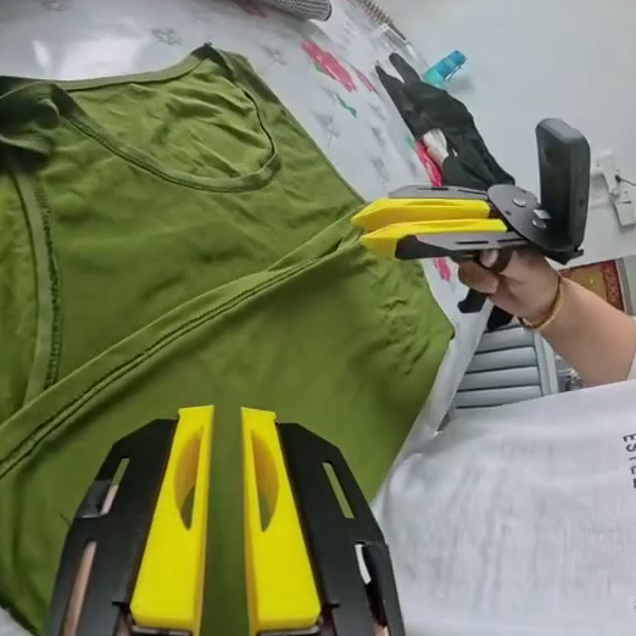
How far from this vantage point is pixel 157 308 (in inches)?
7.51

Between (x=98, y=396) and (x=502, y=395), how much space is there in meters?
1.92

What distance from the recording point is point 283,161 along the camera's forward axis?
0.33 m

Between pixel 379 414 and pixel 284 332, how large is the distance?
0.13 metres

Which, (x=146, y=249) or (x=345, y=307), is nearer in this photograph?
(x=146, y=249)

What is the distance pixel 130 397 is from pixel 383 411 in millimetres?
238

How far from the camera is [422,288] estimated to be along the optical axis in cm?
47.5

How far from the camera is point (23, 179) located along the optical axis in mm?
150

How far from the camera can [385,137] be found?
0.62m

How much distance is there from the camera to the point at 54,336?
14.2 cm

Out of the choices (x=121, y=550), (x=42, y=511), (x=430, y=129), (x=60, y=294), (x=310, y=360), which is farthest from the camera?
(x=430, y=129)

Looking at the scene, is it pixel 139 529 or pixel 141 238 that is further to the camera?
pixel 141 238

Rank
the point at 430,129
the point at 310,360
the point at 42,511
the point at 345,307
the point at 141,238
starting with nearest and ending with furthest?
the point at 42,511, the point at 141,238, the point at 310,360, the point at 345,307, the point at 430,129

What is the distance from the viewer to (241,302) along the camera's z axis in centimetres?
22.9

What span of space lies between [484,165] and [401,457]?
932 mm

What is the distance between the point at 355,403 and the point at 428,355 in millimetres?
165

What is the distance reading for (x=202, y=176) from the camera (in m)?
0.25

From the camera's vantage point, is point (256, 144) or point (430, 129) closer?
point (256, 144)

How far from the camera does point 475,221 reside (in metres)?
0.26

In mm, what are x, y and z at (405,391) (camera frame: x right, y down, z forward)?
(95, 74, 365)

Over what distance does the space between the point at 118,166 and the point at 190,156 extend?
0.209ft

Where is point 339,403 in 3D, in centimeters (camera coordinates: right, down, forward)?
(1.9, 7.0, 28.5)

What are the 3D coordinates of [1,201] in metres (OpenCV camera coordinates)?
(-0.167, -0.081, 0.138)
